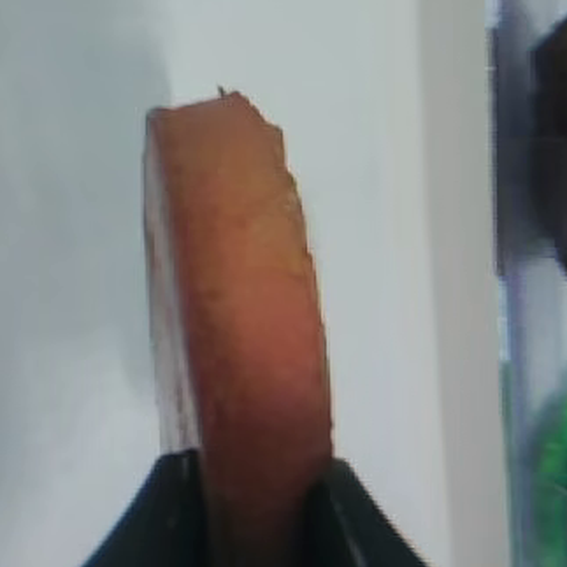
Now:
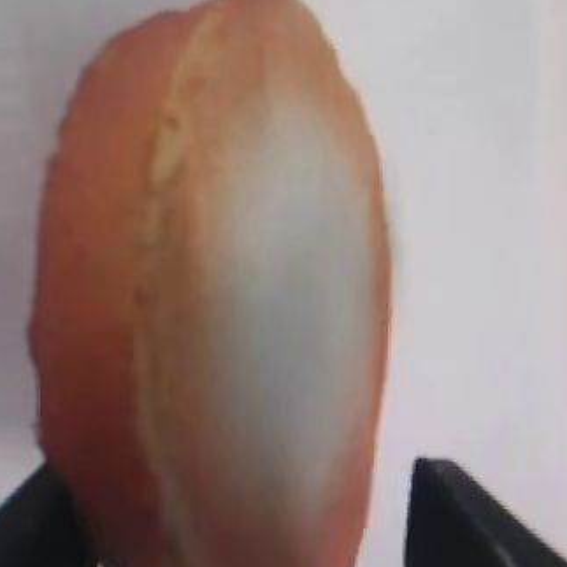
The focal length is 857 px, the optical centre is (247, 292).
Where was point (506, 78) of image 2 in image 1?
[360, 209]
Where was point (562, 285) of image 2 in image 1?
[410, 353]
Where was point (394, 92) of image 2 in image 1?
hidden
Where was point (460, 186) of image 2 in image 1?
[329, 279]
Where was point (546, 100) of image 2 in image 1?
[390, 225]
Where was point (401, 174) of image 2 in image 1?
hidden
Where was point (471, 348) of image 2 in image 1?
[341, 393]
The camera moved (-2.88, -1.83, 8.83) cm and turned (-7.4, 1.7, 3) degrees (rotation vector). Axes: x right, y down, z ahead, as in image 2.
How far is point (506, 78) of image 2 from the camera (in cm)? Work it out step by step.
In image 1: (360, 209)
Lens distortion: small
Without the rotation = (360, 209) rotated by (7.4, -1.7, -3) degrees = (329, 90)
Disparity in x = 329 − 506 = -177 px
Pixels from centre = 329 − 247 = 82 px
Depth = (focal length × move right − pixels from centre × move ahead) / disparity = (857 × (-2.88) − 82 × 8.83) / (-177) = (-2468.16 − 724.06) / (-177) = -3192.22 / (-177) = 18.0 cm
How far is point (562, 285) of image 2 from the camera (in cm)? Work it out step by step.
In image 1: (410, 353)
Lens distortion: small
Without the rotation = (410, 353) rotated by (7.4, -1.7, -3) degrees = (384, 234)
Disparity in x = 384 − 562 = -178 px
Pixels from centre = 384 − 247 = 137 px
Depth = (focal length × move right − pixels from centre × move ahead) / disparity = (857 × (-2.88) − 137 × 8.83) / (-178) = (-2468.16 − 1209.71) / (-178) = -3677.87 / (-178) = 20.7 cm
